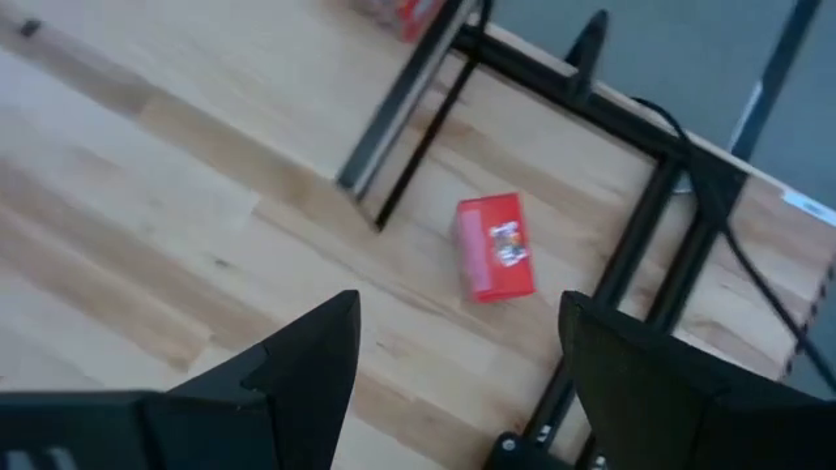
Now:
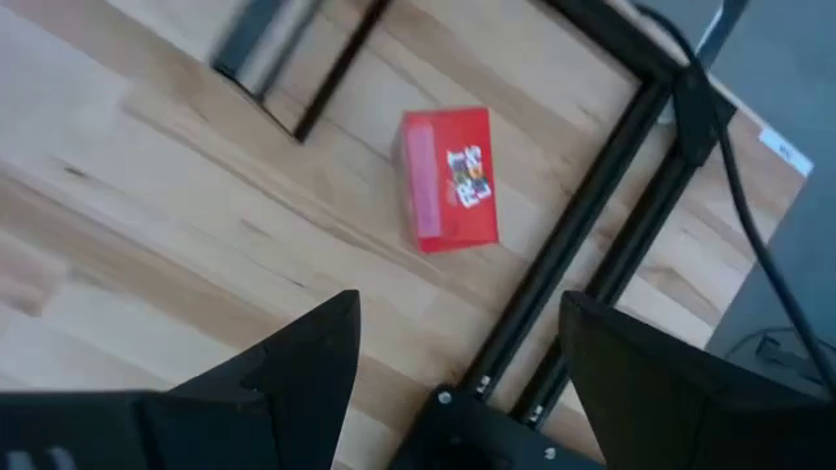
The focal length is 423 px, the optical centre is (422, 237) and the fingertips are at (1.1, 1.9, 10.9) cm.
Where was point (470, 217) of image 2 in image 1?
[511, 273]
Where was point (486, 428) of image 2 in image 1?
out of view
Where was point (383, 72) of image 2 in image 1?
[442, 174]
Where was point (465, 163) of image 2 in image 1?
[505, 234]
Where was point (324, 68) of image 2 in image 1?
[397, 174]
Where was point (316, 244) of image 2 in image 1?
[394, 311]
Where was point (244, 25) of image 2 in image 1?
[358, 152]
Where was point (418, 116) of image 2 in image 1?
[468, 203]
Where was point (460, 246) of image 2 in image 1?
[506, 297]
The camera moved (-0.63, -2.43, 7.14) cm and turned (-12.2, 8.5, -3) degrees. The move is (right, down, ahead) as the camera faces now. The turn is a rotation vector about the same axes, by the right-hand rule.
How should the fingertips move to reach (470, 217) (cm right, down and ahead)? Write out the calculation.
Same point in image 1: (511, 273)
Lens distortion: small
Corrected for the turn = (511, 273) rotated by (12.2, -8.5, 3) degrees = (447, 186)
Parallax in y = 186 - 217 = -31 px
Pixels from centre = 186 - 237 = -51 px
Depth = (focal length * move down - pixels from centre * move ahead) / parallax = (423 * (-2.43) - (-51) * 7.14) / (-31) = (-1027.89 - (-364.14)) / (-31) = -663.75 / (-31) = 21.4 cm
Right of the camera = (x - centre x) * depth / focal length = (470 - 422) * 21.4 / 423 = 2.4 cm
Down from the camera = (y - centre y) * depth / focal length = (217 - 237) * 21.4 / 423 = -1.0 cm
Offset = (right, down, depth) - fingertips = (2.4, -1.0, 21.4) - (1.1, 1.9, 10.9) = (1.3, -2.9, 10.5) cm
Between the fingers? no
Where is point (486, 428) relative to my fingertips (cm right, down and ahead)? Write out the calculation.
Same point in image 1: out of view, so can't triangulate
Estimated depth ≈ 33.4 cm
Right of the camera = (x - centre x) * depth / focal length = (486 - 422) * 33.4 / 423 = 5.1 cm
Down from the camera = (y - centre y) * depth / focal length = (428 - 237) * 33.4 / 423 = 15.1 cm
Offset = (right, down, depth) - fingertips = (5.1, 15.1, 33.4) - (1.1, 1.9, 10.9) = (4.0, 13.2, 22.5) cm
Between the fingers? no
